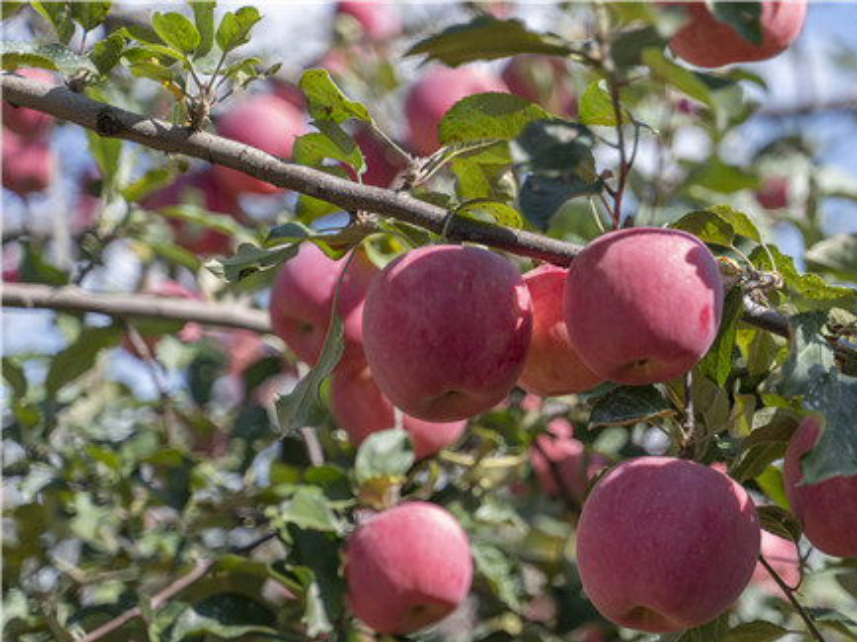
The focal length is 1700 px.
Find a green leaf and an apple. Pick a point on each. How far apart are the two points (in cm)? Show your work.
Green leaf: pixel (488, 42), depth ≈ 73.6 cm
Apple: pixel (666, 544), depth ≈ 80.6 cm
Offset across the image ≈ 23.7 cm
Depth offset = 80.6 - 73.6 = 7.0 cm
Total distance = sqrt(offset across the image^2 + depth offset^2) = sqrt(23.7^2 + 7.0^2) = 24.7 cm
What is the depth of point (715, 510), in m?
0.82
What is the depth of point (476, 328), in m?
0.80
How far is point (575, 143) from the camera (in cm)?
74.4
